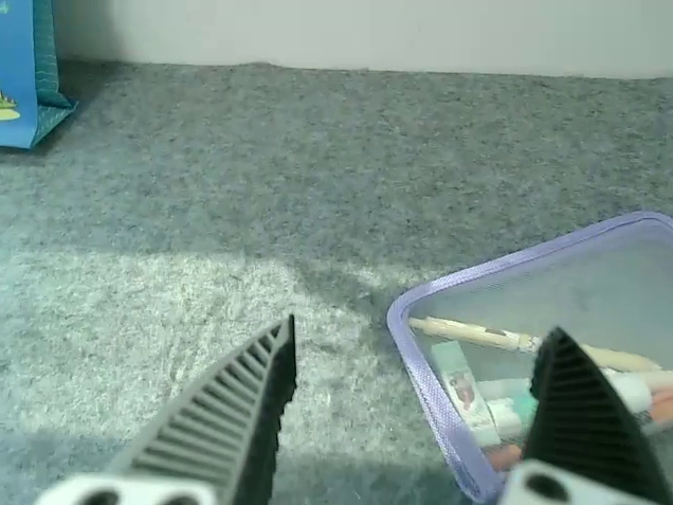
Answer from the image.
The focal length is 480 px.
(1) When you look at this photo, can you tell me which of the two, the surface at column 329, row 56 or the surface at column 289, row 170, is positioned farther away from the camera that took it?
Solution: surface at column 329, row 56
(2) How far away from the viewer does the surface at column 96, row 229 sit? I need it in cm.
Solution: 34.1
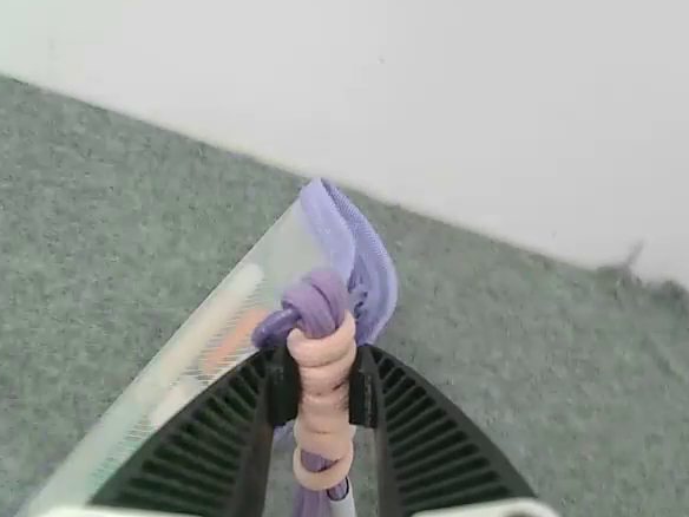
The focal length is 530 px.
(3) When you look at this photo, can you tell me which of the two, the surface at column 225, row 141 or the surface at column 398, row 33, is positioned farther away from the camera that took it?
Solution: surface at column 225, row 141
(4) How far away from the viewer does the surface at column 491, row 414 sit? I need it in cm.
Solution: 40.2
